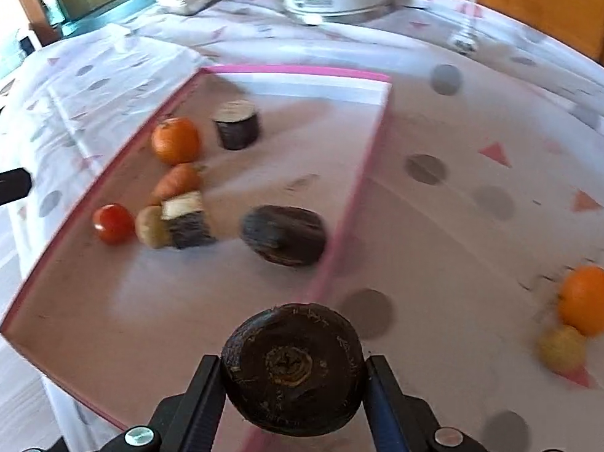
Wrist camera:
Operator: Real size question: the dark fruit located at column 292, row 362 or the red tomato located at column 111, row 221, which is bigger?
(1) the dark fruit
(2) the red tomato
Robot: (1)
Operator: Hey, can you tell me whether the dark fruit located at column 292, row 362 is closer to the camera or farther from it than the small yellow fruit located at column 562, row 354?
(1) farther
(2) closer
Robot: (2)
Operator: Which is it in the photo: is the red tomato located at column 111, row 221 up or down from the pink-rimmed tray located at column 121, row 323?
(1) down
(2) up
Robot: (2)
